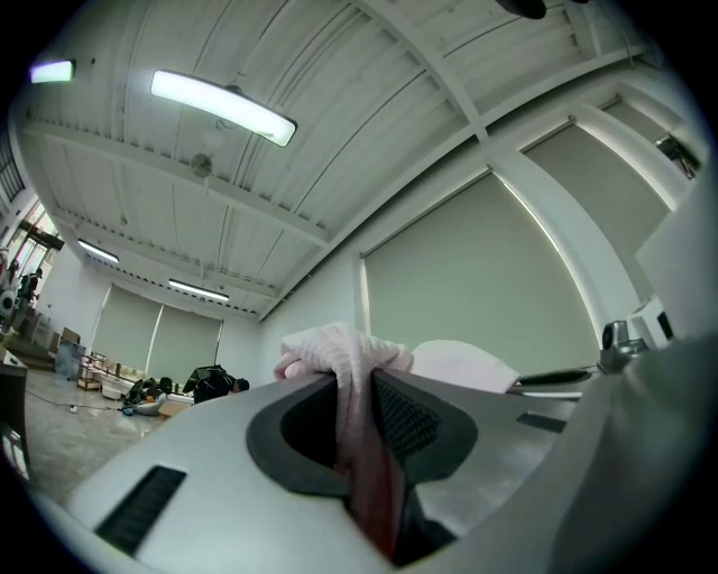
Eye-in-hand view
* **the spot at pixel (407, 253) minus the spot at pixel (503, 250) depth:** 0.64 m
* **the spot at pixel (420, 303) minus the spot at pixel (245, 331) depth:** -3.03 m
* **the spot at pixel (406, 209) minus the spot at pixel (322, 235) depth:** -0.55 m
